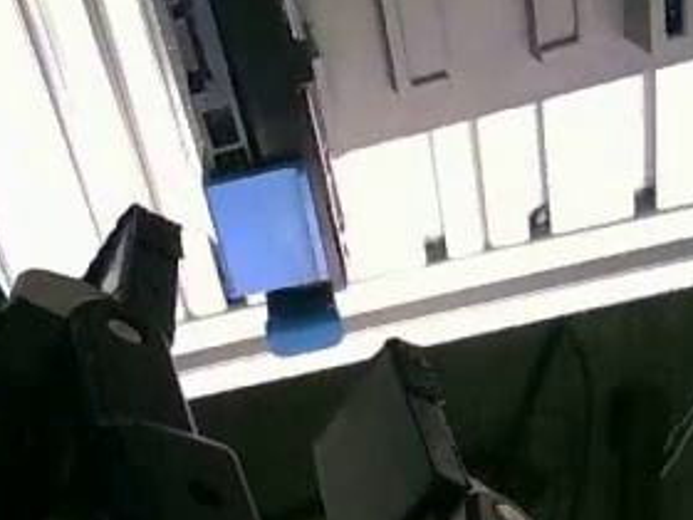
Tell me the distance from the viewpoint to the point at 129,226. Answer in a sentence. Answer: Measured from the camera, the point at 129,226 is 14.4 cm away.
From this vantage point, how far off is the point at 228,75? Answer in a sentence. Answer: From where the picture was taken, the point at 228,75 is about 19.0 cm away.
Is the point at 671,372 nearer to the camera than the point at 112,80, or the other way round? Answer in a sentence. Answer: Between the point at 112,80 and the point at 671,372, the lens is nearest to the point at 112,80.
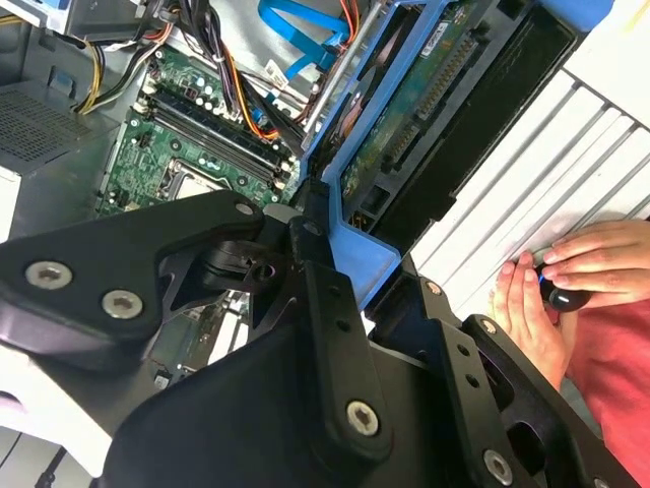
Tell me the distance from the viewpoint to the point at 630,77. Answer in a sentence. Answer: Measured from the camera, the point at 630,77 is 37.7 cm away.
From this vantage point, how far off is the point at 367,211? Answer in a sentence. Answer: From where the picture was taken, the point at 367,211 is about 13.2 cm away.
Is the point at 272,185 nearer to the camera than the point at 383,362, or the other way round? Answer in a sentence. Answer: Between the point at 383,362 and the point at 272,185, the lens is nearest to the point at 383,362.
